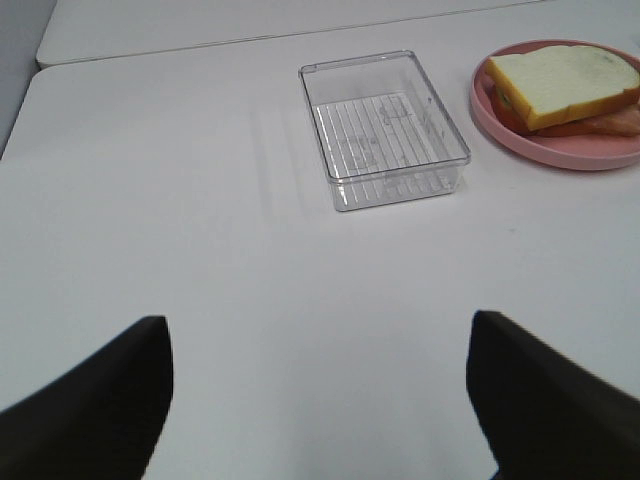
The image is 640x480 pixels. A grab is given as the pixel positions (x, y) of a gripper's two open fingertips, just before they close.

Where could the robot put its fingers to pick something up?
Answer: [[306, 149], [330, 145]]

